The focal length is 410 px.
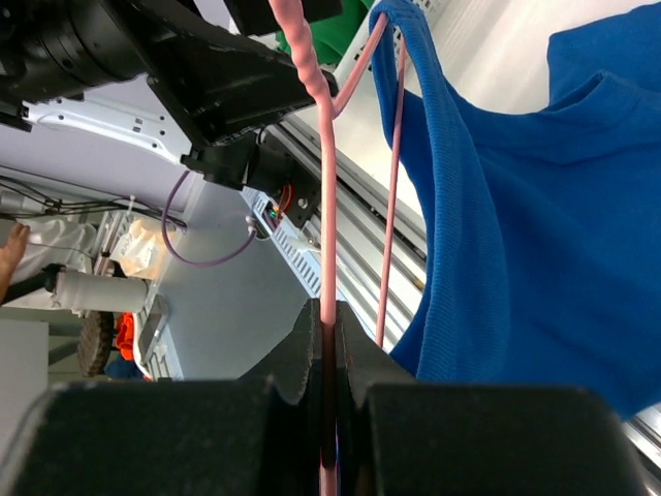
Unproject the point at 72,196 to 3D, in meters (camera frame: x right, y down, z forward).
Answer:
(-0.491, -0.104, 0.751)

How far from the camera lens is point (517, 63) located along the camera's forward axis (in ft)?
1.203

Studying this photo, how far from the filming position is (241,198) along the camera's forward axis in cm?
70.4

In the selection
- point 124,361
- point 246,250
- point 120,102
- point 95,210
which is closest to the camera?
point 120,102

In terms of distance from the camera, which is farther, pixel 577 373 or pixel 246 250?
pixel 246 250

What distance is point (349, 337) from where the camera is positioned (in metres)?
0.102

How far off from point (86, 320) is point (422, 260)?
1.994m

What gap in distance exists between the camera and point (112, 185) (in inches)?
30.83

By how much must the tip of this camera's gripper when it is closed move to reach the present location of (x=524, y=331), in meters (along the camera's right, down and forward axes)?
(0.150, 0.042, 0.165)

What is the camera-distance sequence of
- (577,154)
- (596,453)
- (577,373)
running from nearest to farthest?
(596,453)
(577,373)
(577,154)

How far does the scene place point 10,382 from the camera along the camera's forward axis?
6.866 ft

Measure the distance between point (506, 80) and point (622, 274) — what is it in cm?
20.2

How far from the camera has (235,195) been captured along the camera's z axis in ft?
2.360

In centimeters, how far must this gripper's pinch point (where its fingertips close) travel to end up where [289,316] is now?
40.5

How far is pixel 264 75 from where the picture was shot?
0.210m

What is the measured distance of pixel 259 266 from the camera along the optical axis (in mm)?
620

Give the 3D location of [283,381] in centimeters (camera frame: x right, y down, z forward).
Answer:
(-0.9, 2.4, 7.5)

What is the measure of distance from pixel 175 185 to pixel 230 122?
61.1cm

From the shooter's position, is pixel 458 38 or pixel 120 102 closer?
pixel 458 38

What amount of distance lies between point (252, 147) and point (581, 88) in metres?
0.375

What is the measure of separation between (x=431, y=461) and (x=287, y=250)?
546 mm

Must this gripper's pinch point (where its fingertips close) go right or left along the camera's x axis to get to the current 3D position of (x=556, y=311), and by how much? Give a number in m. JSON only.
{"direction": "right", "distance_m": 0.172}

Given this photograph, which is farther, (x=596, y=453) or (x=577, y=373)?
(x=577, y=373)

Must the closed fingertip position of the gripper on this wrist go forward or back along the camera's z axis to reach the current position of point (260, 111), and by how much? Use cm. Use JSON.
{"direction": "forward", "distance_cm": 7.8}

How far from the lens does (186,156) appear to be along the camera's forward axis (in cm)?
49.5

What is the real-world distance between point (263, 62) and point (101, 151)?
2.206 ft

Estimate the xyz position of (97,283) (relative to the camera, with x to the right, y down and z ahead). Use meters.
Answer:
(-0.536, 0.071, 0.907)
